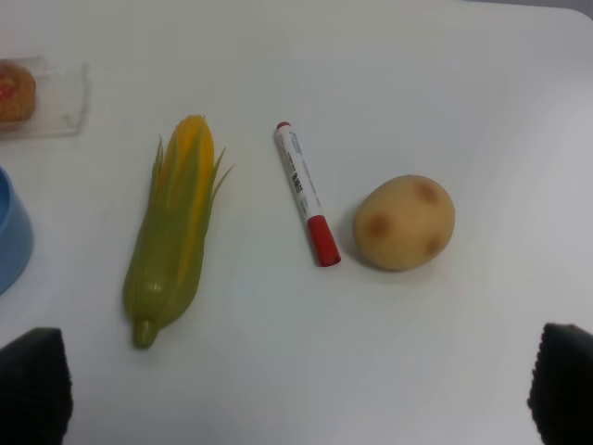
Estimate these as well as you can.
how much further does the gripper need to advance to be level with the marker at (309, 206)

Around 12.5 in to go.

